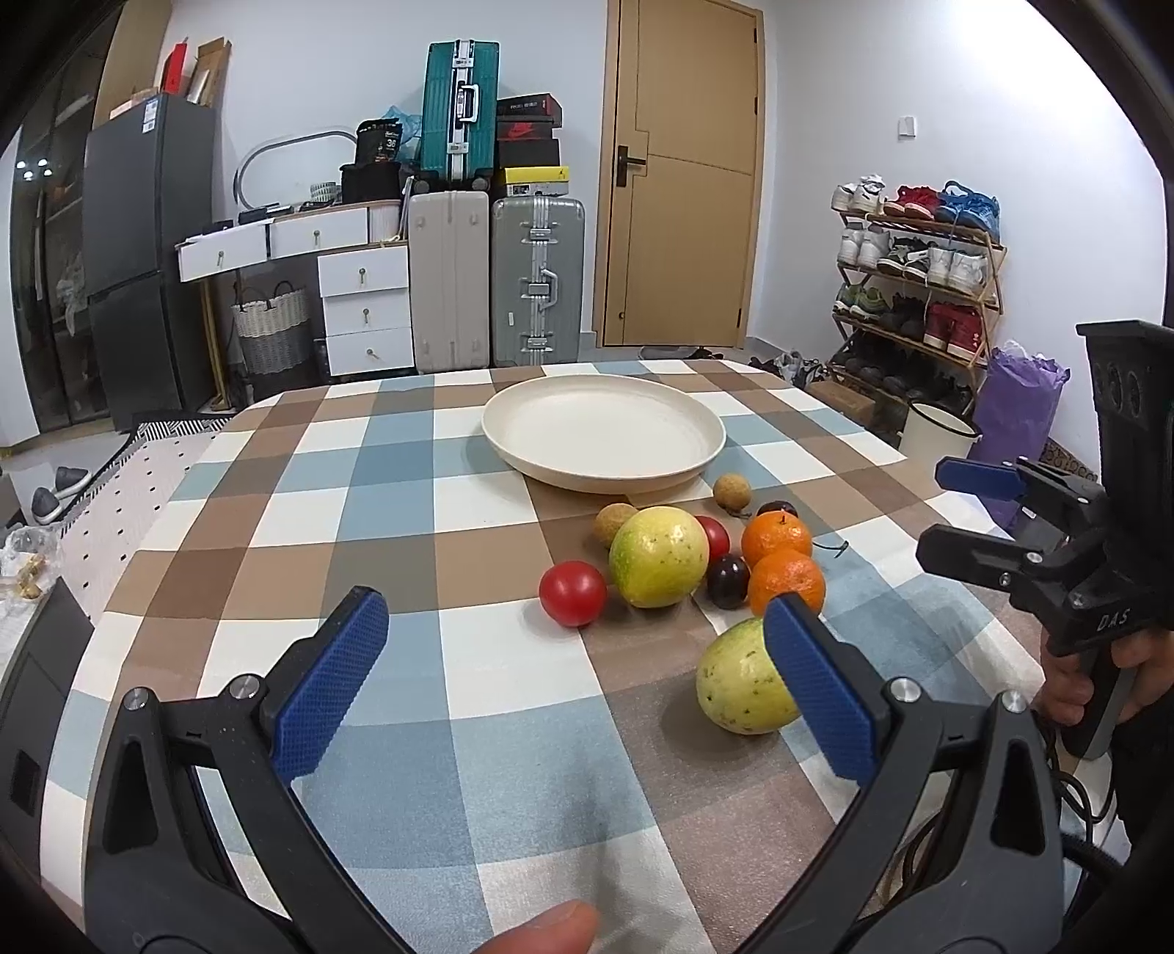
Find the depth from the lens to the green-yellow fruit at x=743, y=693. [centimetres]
16.7
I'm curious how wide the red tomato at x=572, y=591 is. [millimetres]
38
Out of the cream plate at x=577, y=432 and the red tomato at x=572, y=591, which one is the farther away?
cream plate
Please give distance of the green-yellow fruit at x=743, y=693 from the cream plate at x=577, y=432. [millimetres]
336
